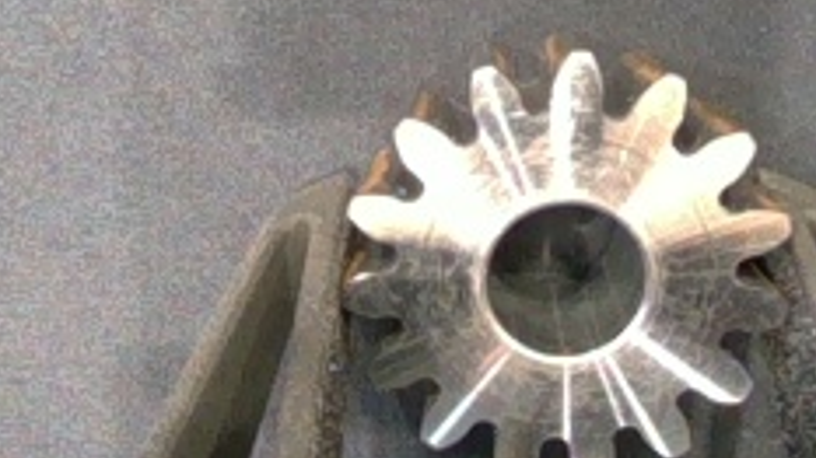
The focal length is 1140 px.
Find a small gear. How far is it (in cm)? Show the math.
Location: (555, 281)
Edge pixels: (435, 381), (708, 140)
Apparent span = √((708 − 435)² + (381 − 140)²) = 364 px
Real span ≈ 3.5 cm
Depth = focal length × real span / apparent span = 1140 × 3.5 / 364 = 11.0 cm
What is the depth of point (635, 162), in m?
0.105
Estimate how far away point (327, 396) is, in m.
0.091
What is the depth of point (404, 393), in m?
0.132
